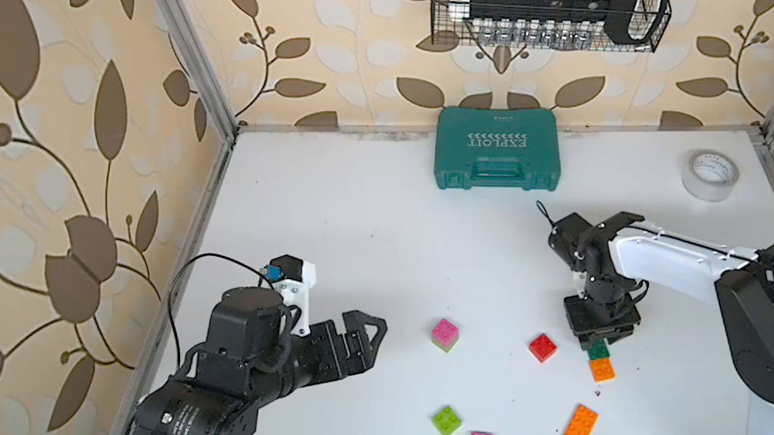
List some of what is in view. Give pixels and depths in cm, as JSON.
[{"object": "red lego brick", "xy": [542, 347], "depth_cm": 90.4}, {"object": "long orange lego brick", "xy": [577, 432], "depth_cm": 83.2}, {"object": "black white tool in basket", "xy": [630, 5], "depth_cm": 84.9}, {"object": "lime green lego brick", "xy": [446, 421], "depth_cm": 83.7}, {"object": "green plastic tool case", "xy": [475, 148], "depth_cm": 114.1}, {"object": "clear tape roll", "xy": [707, 175], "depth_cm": 114.3}]
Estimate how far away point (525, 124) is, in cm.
118.7
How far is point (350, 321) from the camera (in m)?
0.63
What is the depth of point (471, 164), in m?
1.10
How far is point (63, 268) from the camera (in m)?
0.78
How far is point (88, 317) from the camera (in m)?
0.83
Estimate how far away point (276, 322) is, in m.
0.55
